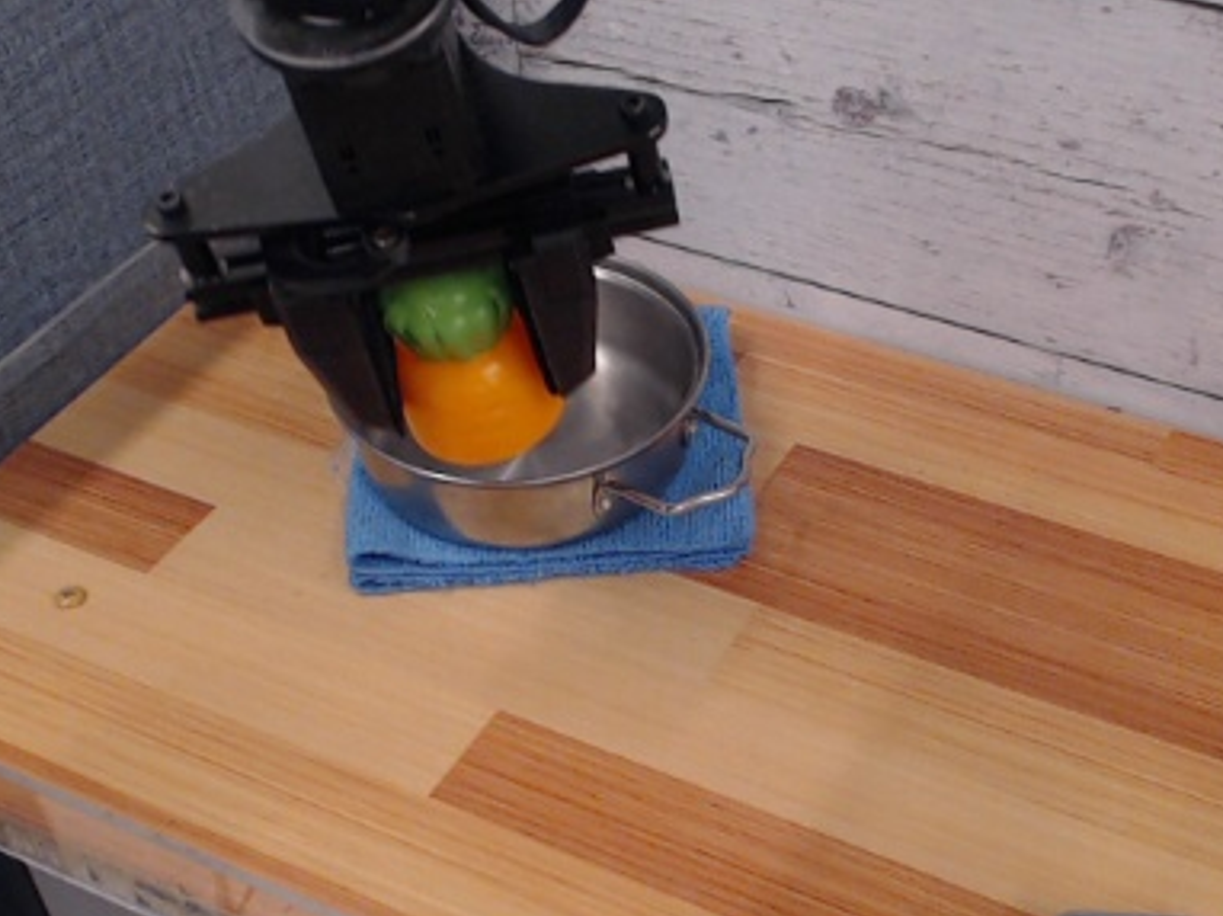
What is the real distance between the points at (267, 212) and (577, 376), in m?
0.078
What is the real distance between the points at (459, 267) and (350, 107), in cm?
5.4
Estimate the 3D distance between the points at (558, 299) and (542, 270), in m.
0.010
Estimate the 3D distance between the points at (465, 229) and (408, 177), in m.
0.027
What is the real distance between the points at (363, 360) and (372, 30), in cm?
8.6
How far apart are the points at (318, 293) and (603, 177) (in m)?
0.062
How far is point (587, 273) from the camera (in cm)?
39.5
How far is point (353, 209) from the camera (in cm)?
37.2
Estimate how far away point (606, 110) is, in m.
0.382
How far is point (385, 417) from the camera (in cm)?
42.4
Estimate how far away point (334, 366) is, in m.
0.405
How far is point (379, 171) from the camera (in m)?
0.365
